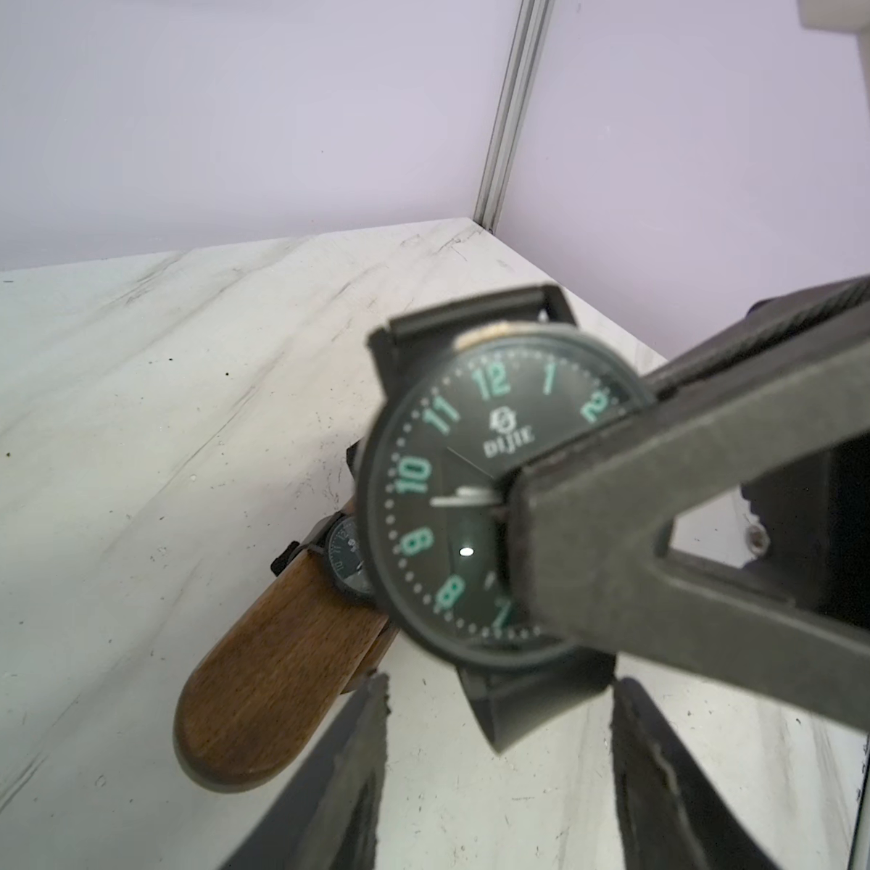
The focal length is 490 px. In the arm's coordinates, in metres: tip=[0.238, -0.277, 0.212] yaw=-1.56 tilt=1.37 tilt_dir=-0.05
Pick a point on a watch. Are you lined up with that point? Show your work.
Watch: pixel (483, 498)
Going straight down, the gripper lands at: (506, 705)
Gap right in the image ~ -0.018 m
Gap up in the image ~ -0.004 m
Image right, in the arm's axes = (cos(yaw), sin(yaw)) = (cos(-1.56), sin(-1.56)) = (0.011, -1.000)
Image up, in the arm's axes = (-sin(yaw), cos(yaw)) = (1.000, 0.011)
Move = gap right * image right + gap up * image up = -0.018 * (0.011, -1.000) + (-0.004) * (1.000, 0.011) = (-0.004, 0.018) m
Goal = tip + move = (0.238, -0.277) + (-0.004, 0.018) = (0.234, -0.259) m
Length of the move = sqrt((-0.004)**2 + 0.018**2) = 0.018 m
Lined up (within 0.02 m)? 0.018 < 0.02, so yes
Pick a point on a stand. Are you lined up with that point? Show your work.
Stand: pixel (273, 670)
Going straight down, the gripper lands at: (506, 705)
Gap right in the image ~ -0.062 m
Gap up in the image ~ 0.051 m
Image right, in the arm's axes = (cos(yaw), sin(yaw)) = (cos(-1.56), sin(-1.56)) = (0.011, -1.000)
Image up, in the arm's axes = (-sin(yaw), cos(yaw)) = (1.000, 0.011)
Move = gap right * image right + gap up * image up = -0.062 * (0.011, -1.000) + 0.051 * (1.000, 0.011) = (0.050, 0.063) m
Goal = tip + move = (0.238, -0.277) + (0.050, 0.063) = (0.288, -0.214) m
Length of the move = sqrt(0.050**2 + 0.063**2) = 0.080 m
Lined up (within 0.02 m)? 0.080 >= 0.02, so no
